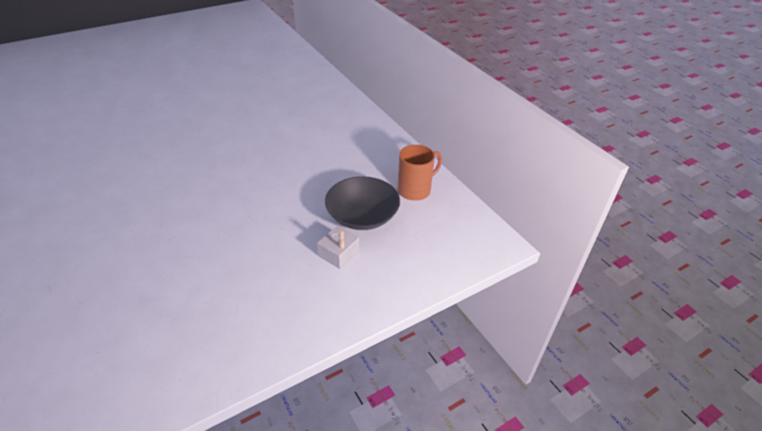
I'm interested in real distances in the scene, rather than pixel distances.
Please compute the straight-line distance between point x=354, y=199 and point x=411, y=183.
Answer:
0.132 meters
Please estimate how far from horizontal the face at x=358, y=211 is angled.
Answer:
0°
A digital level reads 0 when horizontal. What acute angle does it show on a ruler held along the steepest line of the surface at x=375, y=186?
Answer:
59°
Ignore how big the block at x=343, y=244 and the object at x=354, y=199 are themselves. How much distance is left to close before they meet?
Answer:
0.009 meters
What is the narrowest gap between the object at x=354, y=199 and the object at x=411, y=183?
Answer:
0.030 meters
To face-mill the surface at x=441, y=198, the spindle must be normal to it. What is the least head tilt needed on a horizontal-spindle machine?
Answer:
90°
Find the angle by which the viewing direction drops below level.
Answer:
43°
